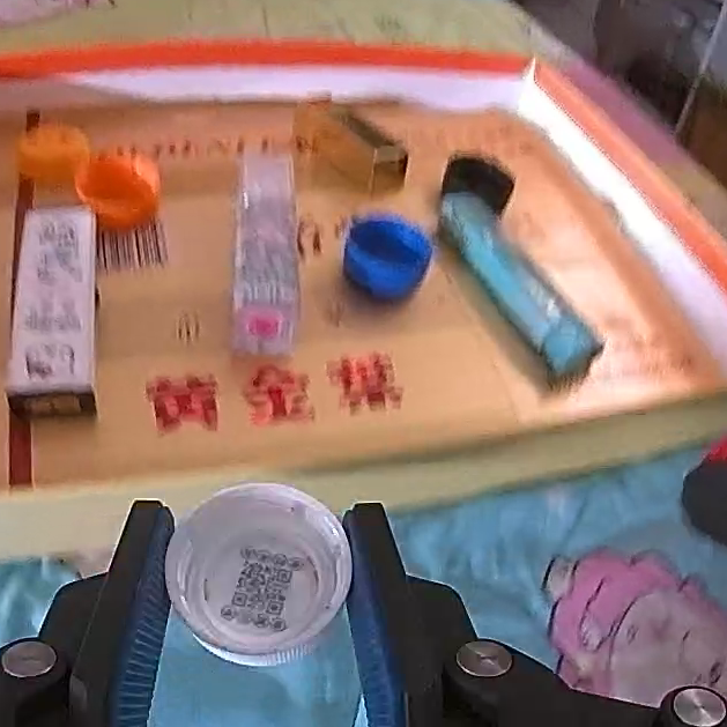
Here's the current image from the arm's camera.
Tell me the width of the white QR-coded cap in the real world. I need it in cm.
3.0
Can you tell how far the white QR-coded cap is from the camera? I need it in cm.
11.3
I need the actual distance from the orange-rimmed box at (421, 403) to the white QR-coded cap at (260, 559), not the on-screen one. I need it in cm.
11.1
